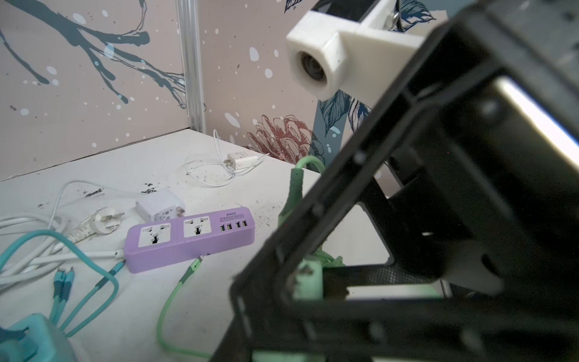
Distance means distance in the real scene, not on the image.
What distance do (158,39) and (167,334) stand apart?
0.655 metres

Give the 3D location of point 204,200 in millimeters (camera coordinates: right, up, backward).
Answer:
(-158, -41, -380)

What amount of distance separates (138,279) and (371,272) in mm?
267

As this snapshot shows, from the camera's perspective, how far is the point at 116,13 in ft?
1.523

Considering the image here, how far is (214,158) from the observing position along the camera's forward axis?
1.719 feet

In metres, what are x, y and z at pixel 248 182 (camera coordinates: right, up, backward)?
(-0.089, -0.012, -0.451)

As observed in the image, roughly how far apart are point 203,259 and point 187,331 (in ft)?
0.273

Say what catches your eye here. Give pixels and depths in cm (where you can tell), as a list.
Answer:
- plug (308, 279)
- purple power strip (188, 241): 25.9 cm

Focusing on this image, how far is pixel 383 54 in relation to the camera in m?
0.090

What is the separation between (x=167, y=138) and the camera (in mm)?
591

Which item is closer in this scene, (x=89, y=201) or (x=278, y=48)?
(x=89, y=201)

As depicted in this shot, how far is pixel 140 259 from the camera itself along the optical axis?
24.1cm

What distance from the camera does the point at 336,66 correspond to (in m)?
0.100

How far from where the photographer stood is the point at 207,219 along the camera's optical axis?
0.296 m

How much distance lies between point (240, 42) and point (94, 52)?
1.087 feet

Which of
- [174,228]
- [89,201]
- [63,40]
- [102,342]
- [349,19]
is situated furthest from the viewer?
[63,40]

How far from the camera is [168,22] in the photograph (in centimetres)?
56.4

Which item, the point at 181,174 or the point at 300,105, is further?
the point at 300,105
